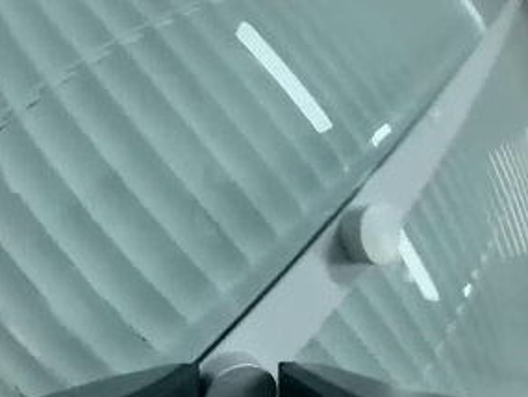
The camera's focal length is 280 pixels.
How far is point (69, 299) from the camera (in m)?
0.117
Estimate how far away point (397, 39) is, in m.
0.214
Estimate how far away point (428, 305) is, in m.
0.196
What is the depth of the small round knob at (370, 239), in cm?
13.0
